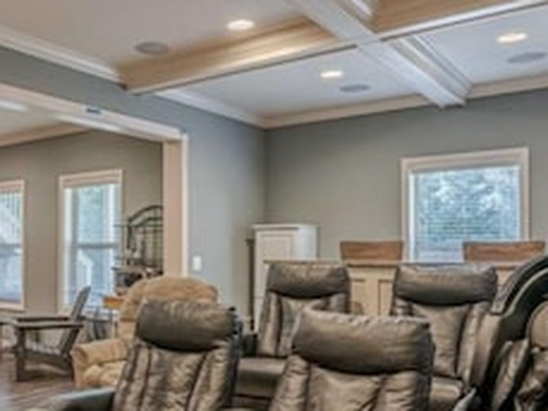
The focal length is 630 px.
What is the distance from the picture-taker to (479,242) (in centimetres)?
640

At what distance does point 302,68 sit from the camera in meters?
5.47

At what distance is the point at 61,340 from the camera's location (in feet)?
23.0

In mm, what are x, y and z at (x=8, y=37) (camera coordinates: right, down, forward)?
(-1903, -1206, 4216)

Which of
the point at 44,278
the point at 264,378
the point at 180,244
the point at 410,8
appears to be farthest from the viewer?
the point at 44,278

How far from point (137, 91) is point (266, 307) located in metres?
2.34

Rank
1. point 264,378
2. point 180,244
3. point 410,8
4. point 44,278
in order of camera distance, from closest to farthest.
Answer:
point 264,378 → point 410,8 → point 180,244 → point 44,278

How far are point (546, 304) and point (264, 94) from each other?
4374mm

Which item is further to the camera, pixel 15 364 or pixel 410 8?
pixel 15 364

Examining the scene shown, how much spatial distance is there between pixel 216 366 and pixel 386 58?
115 inches

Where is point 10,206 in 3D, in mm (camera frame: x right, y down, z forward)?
(-3731, 7, 8247)

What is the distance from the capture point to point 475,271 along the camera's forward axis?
4.00 meters

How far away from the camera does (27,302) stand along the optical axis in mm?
7859

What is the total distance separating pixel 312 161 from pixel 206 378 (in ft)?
15.1

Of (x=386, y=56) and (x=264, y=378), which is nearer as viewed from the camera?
(x=264, y=378)

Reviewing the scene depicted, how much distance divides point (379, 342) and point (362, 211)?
453cm

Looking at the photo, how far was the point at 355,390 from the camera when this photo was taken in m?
2.58

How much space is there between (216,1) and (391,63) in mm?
1626

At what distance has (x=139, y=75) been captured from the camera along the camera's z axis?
5.33 m

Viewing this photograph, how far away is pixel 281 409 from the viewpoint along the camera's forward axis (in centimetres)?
264

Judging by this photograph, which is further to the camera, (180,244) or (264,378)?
(180,244)

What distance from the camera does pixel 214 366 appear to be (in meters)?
3.04

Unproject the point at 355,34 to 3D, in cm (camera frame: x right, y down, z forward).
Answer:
(46, -110, 438)
